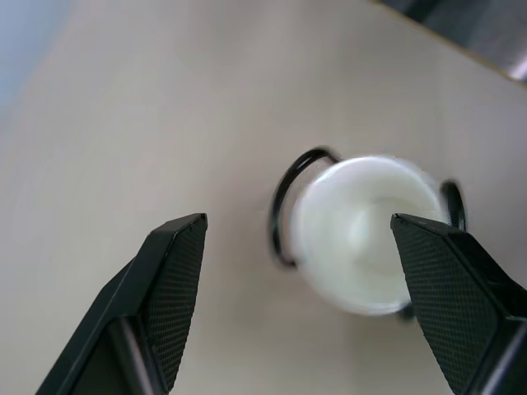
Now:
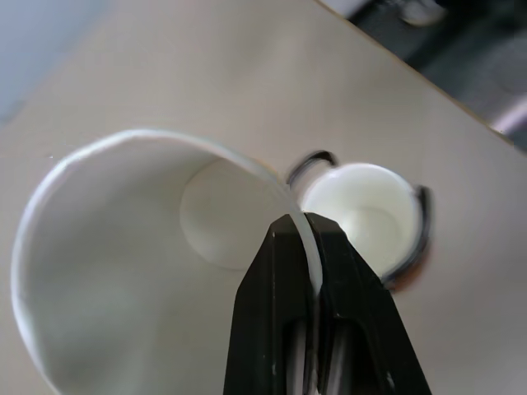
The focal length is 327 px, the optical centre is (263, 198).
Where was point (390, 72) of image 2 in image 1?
[392, 26]
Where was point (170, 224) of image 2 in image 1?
hidden
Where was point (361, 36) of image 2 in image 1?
out of view
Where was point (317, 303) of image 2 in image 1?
on the gripper
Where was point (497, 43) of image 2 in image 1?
out of view
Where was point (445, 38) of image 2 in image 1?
out of view
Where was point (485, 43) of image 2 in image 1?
out of view
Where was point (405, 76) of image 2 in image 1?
[410, 28]
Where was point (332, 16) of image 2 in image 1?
out of view
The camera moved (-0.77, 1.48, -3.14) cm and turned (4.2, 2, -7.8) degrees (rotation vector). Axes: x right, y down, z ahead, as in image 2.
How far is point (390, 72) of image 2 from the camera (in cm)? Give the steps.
In image 1: (392, 26)
Lens distortion: small
Without the rotation = (392, 26) rotated by (-4.2, -2, 7.8) degrees = (395, 75)
Parallax in x = 395 - 390 = 5 px, too small to triangulate
Depth ≈ 32.4 cm
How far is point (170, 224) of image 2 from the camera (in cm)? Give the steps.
In image 1: hidden, so can't triangulate
Depth ≈ 12.8 cm
